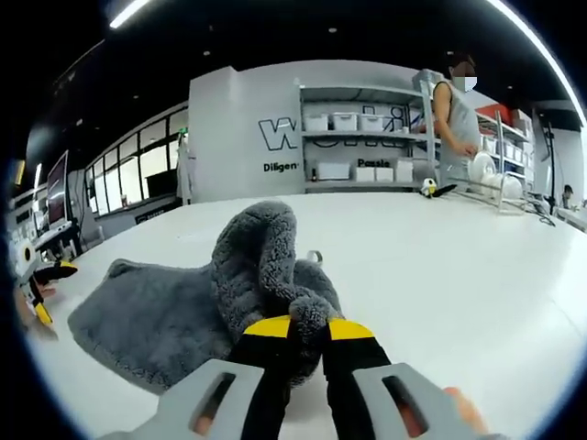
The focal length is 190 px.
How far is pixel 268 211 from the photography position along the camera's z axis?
135 millimetres

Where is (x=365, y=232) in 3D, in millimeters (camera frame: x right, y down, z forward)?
(132, 6, 410)

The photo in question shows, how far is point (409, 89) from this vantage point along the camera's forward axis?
80.20 inches

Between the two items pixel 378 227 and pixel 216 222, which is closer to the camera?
pixel 378 227

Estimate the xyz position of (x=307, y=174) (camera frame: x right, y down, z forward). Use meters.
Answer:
(0.036, -0.737, 2.536)

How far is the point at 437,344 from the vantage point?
121 millimetres

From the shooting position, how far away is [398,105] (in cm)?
215.2

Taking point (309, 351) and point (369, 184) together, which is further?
point (369, 184)

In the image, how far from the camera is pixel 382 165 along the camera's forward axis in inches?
96.33

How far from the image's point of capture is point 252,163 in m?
2.52

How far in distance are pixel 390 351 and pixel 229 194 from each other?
2.75 meters

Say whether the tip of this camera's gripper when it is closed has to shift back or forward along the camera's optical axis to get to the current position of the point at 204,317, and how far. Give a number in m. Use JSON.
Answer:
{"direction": "forward", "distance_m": 0.031}

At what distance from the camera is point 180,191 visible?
2.19 metres

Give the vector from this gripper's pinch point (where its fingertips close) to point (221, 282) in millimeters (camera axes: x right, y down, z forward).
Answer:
(-75, -15, 7)

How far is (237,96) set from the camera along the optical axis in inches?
85.28

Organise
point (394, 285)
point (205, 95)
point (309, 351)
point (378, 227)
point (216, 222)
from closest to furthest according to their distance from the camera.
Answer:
point (309, 351) < point (394, 285) < point (378, 227) < point (216, 222) < point (205, 95)

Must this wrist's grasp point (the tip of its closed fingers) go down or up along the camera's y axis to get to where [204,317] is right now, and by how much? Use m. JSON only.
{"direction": "down", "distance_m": 0.032}

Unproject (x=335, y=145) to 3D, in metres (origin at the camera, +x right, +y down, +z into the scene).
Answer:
(0.405, -1.131, 2.413)

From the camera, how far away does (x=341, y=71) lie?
206.3 cm

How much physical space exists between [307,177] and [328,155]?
0.42m

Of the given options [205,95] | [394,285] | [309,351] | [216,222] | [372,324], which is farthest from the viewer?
[205,95]

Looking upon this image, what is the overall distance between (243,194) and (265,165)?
0.51m

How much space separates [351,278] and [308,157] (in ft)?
8.08

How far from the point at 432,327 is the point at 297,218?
0.46m

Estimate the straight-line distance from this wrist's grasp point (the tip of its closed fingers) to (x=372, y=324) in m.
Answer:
0.08

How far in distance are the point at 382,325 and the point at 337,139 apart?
8.544ft
